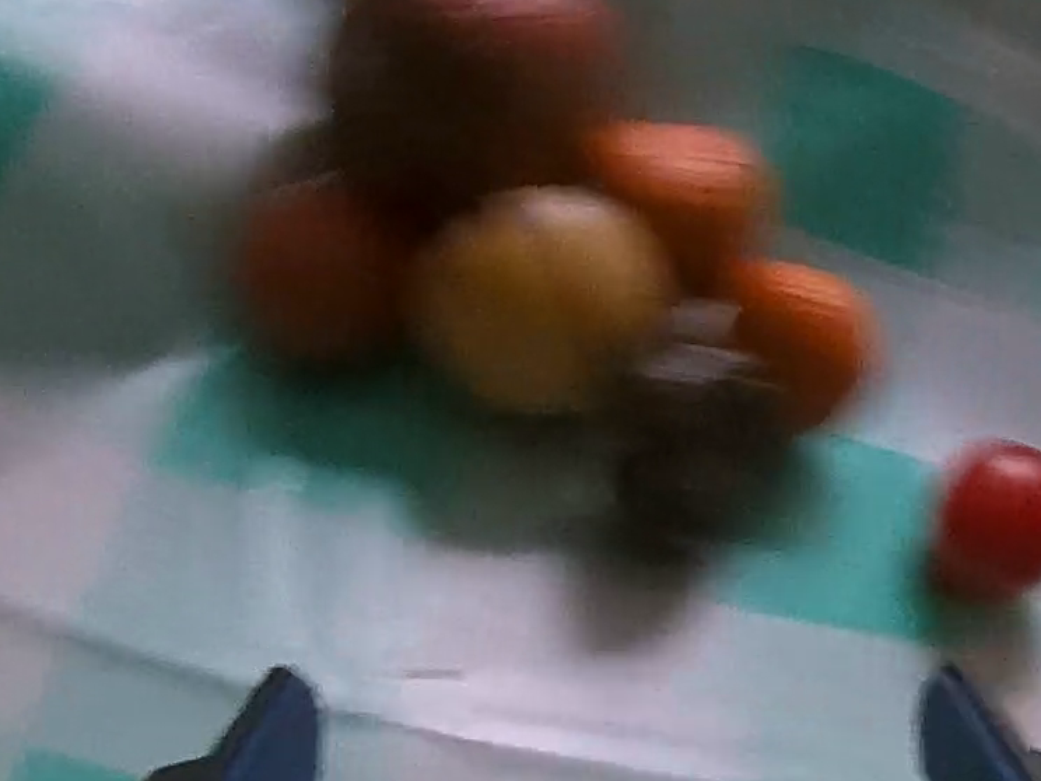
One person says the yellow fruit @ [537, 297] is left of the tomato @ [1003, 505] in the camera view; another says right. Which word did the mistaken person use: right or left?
right
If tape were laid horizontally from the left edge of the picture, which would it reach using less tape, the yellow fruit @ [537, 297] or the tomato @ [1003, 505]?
the yellow fruit
